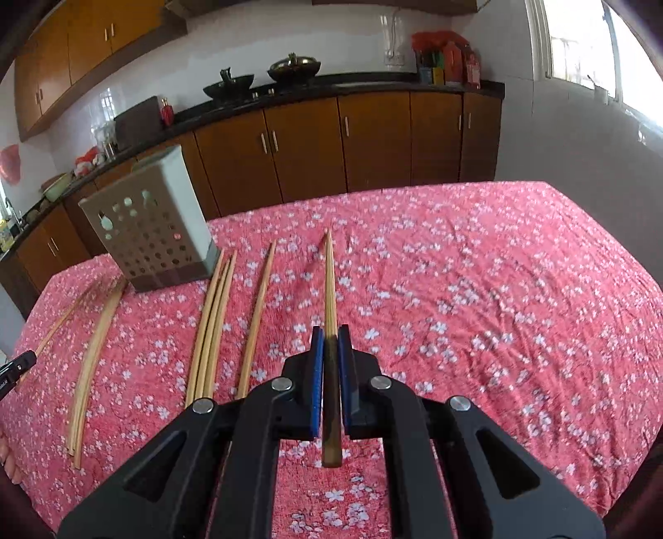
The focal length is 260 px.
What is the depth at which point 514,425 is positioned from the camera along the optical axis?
11.1 cm

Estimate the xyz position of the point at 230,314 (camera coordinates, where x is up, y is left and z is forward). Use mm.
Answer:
(-41, 91, 217)

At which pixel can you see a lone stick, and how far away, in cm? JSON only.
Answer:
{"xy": [258, 315], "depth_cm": 20.6}

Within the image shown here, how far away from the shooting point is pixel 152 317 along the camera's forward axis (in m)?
0.223

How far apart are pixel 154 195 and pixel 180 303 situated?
114 millimetres

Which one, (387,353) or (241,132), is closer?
(387,353)

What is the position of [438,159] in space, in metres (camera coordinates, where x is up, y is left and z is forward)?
(0.668, -0.656, 1.363)

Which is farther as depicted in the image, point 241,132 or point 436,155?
point 436,155

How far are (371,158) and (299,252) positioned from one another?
1.208 metres

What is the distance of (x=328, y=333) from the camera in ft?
0.409

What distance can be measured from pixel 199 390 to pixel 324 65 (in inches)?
73.42

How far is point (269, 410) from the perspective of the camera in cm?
6.1

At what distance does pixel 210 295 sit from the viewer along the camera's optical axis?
23.2cm

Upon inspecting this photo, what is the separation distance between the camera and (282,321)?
0.675 ft

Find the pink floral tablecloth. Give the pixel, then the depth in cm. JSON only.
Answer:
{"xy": [476, 299], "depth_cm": 19.7}

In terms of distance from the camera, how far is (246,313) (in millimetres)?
217

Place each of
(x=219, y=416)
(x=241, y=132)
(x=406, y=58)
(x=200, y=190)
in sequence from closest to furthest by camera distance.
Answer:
(x=219, y=416) → (x=241, y=132) → (x=200, y=190) → (x=406, y=58)

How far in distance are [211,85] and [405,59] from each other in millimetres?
1346

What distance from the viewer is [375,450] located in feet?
0.403
